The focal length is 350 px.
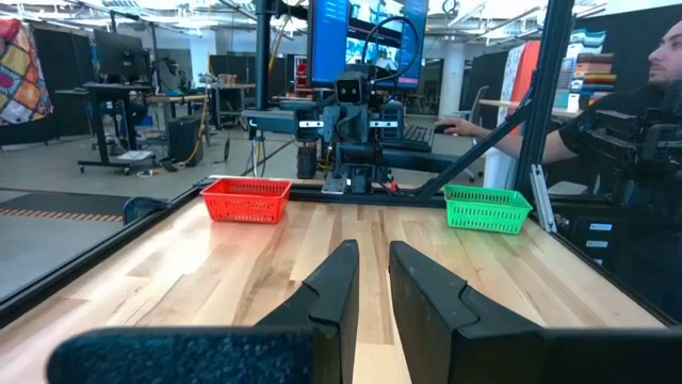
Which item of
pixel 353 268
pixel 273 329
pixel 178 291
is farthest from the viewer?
pixel 178 291

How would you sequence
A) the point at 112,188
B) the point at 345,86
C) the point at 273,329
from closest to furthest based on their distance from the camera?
the point at 273,329 < the point at 345,86 < the point at 112,188

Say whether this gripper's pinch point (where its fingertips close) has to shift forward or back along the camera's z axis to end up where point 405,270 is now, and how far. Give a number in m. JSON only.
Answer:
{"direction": "back", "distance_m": 0.024}

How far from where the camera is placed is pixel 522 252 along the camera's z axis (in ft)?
1.84

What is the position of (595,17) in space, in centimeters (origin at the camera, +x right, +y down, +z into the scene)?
(176.9, -125.1, 240.6)

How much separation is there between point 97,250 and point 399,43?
118.7 centimetres

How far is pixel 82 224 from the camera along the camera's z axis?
2.50 metres

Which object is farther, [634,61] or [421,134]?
[634,61]

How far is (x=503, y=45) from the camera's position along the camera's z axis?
4.38 metres

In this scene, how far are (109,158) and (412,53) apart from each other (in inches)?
150.10

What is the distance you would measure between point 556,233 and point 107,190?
11.985 feet

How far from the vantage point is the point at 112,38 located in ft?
11.23

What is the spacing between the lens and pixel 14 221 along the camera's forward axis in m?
2.50

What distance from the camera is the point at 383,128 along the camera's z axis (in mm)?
588

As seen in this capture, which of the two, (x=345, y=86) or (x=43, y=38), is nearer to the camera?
(x=345, y=86)

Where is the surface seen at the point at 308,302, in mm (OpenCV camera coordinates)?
(-7, 21, 66)

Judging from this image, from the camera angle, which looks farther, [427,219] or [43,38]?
[43,38]

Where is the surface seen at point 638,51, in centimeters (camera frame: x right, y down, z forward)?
(200.6, -97.6, 232.7)

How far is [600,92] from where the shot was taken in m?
2.31

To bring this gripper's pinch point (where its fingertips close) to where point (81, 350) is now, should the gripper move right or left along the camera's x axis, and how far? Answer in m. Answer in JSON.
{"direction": "left", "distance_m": 0.037}

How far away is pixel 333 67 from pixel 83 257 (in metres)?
0.85

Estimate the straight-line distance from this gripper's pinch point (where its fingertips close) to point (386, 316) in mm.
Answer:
312

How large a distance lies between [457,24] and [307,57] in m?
3.92

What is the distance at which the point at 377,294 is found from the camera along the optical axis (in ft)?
1.43

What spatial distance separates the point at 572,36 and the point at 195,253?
2.92 meters

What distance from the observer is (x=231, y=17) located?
4856mm

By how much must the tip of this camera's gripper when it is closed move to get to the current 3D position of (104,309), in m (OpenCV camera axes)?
(-0.278, 0.109, 0.274)
